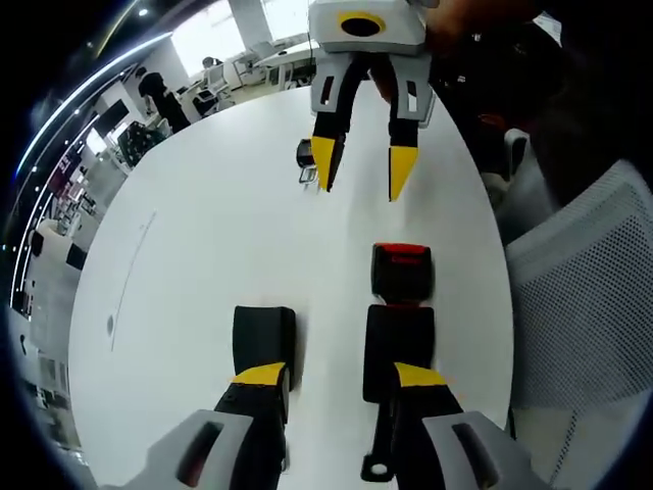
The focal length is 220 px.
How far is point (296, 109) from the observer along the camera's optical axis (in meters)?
0.375

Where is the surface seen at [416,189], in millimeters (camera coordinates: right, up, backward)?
(93, 83, -231)

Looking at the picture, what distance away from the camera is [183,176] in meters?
0.349

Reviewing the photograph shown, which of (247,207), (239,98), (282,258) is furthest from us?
(239,98)

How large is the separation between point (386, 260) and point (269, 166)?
9.07 inches

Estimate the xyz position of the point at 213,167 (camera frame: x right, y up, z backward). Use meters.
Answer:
(-0.227, 0.171, -0.328)

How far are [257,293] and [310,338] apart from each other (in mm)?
71

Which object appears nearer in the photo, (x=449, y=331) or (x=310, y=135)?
(x=449, y=331)

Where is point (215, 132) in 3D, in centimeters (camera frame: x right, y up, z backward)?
(-30.6, 32.5, -41.5)

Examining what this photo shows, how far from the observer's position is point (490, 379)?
0.136m

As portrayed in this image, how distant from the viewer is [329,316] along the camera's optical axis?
186 millimetres

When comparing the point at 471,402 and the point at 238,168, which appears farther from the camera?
the point at 238,168

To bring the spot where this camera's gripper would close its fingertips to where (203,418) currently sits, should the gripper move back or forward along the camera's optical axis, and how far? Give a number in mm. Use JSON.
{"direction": "back", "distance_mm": 69}

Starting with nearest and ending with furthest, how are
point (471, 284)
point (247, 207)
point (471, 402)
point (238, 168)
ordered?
point (471, 402)
point (471, 284)
point (247, 207)
point (238, 168)

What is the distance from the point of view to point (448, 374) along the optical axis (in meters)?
0.148

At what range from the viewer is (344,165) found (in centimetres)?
26.3

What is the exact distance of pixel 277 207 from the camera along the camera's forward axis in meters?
0.249

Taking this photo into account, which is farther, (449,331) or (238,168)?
(238,168)

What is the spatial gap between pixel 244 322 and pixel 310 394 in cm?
8.3

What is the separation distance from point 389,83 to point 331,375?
261 millimetres

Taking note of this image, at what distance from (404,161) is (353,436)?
8.89 inches

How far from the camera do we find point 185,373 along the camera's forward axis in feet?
0.583

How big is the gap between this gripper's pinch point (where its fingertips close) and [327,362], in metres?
0.061

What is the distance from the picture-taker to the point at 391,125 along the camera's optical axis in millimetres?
139

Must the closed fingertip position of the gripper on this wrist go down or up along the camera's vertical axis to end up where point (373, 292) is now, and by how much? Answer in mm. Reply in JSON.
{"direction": "up", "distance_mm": 32}

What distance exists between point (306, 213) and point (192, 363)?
21.7 centimetres

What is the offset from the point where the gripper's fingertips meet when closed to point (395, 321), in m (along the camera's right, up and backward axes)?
(0.038, 0.016, -0.029)
